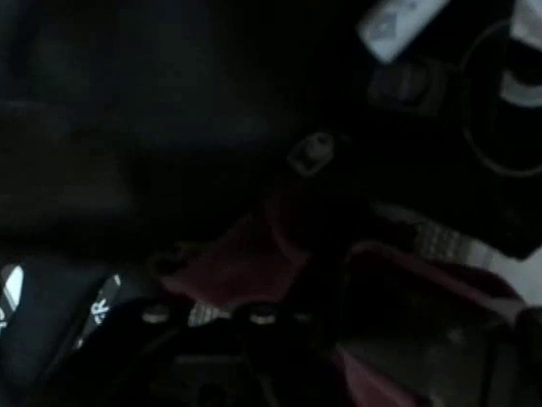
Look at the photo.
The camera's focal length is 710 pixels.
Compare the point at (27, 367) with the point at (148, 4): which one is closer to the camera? the point at (148, 4)
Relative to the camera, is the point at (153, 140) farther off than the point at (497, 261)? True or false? false
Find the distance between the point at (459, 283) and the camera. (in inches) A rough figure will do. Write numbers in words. six inches
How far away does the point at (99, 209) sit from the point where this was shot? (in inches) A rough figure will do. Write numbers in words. six inches
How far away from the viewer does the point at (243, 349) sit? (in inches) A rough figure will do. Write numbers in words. five inches
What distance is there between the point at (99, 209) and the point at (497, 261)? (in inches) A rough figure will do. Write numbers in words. five inches
